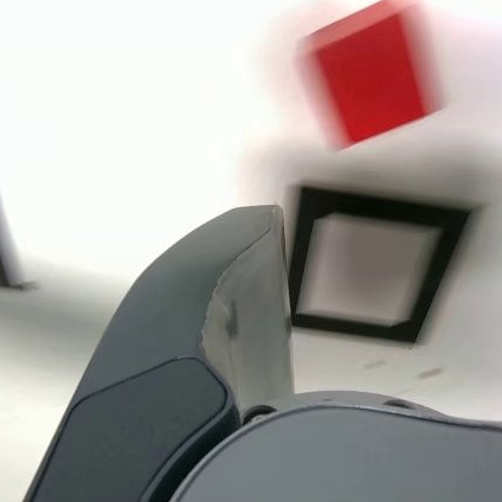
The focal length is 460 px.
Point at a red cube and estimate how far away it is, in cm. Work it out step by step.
Pixel: (371, 71)
Edges: (321, 89), (421, 52)
Span in pixels = sqrt((421 - 321)**2 + (89 - 52)**2) = 107 px
Physical span ~ 3.7 cm
Depth = focal length * physical span / span in pixels = 460 * 3.7 / 107 = 15.9 cm
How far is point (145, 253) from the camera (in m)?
0.278
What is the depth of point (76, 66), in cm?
21.8
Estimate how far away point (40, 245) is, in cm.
28.2
